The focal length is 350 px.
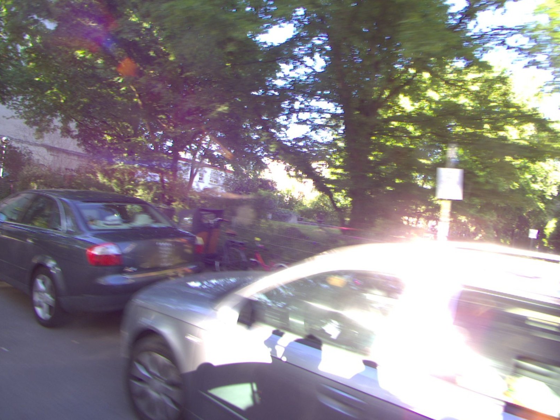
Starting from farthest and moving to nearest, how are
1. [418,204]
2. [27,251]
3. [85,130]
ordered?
[85,130] → [418,204] → [27,251]

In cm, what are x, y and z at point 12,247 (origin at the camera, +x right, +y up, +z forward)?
(-322, -43, 420)

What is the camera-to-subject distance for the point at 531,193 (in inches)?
1172

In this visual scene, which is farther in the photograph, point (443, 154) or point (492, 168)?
point (492, 168)

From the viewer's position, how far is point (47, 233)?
4005mm

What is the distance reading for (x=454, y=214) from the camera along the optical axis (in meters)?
7.90

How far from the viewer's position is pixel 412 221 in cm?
731

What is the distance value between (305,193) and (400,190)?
60.8 meters

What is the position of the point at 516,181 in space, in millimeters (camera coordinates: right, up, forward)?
(5324, 622, 7702)

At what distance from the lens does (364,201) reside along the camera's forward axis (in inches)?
317

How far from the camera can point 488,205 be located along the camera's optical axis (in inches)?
286

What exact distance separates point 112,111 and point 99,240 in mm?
13665

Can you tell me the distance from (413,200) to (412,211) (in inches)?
49.3

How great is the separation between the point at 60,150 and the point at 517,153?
3321 centimetres

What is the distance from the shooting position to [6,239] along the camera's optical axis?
4.28 m

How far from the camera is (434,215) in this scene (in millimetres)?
8272

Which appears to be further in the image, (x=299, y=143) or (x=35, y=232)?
(x=299, y=143)

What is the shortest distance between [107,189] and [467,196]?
494 inches

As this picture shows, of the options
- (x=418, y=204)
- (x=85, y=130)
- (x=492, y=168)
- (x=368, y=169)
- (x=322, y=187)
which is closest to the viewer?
(x=368, y=169)

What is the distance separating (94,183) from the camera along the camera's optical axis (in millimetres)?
13183

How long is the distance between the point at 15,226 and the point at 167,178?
8.60 m

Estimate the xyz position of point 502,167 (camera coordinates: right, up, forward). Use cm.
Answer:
(517, 94, 794)
